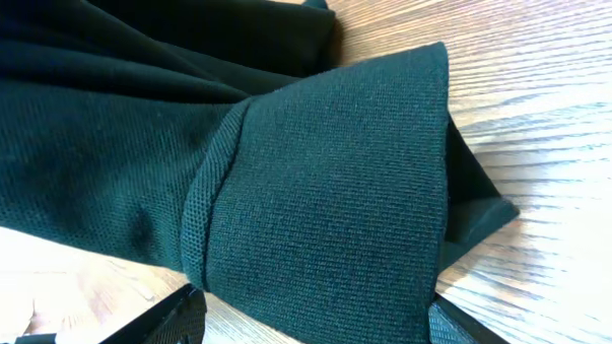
[INFO] claw alignment to the ribbed sleeve cuff at pixel (328, 203) (centimetres; count right and up as positive): (0.6, 2.9)
